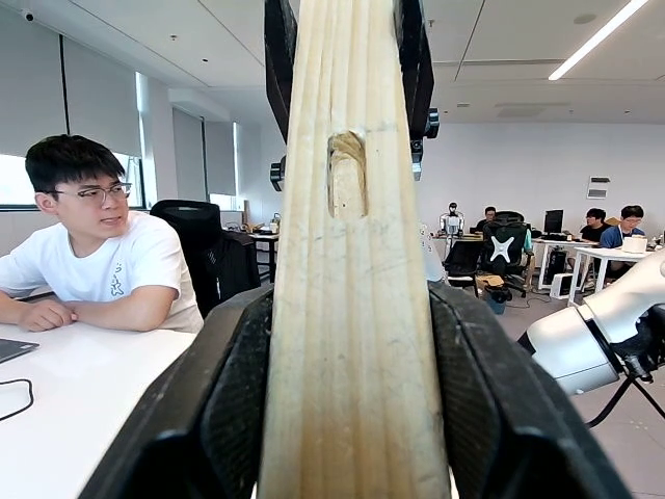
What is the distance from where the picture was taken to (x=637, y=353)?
0.827 ft

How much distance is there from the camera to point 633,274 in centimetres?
27.0

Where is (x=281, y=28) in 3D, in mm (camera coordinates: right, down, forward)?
(-26, -99, 130)

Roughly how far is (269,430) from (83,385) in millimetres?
713

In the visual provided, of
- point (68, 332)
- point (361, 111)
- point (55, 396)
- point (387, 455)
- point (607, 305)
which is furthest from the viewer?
point (68, 332)

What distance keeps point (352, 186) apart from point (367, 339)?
42 mm

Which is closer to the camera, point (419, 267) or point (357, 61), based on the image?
point (419, 267)

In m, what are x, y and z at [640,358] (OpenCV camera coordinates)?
(0.239, 0.070, 0.252)

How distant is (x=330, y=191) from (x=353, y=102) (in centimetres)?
3.3

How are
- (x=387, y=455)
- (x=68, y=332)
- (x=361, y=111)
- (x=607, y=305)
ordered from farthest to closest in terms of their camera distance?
(x=68, y=332) > (x=607, y=305) > (x=361, y=111) > (x=387, y=455)

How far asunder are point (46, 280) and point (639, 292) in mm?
1268

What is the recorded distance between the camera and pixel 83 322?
860 millimetres

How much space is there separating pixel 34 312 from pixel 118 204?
342 mm

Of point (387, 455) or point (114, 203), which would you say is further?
point (114, 203)

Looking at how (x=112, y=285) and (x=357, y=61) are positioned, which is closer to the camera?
(x=357, y=61)

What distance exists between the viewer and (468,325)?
62 millimetres

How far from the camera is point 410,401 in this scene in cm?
6.5

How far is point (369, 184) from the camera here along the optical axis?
0.277 ft

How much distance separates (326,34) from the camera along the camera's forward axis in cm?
11.0

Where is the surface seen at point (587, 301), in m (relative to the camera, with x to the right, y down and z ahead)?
(0.215, 0.028, 0.279)

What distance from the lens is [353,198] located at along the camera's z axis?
0.280ft

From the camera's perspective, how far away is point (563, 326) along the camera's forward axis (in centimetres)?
27.6

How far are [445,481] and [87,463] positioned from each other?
537mm
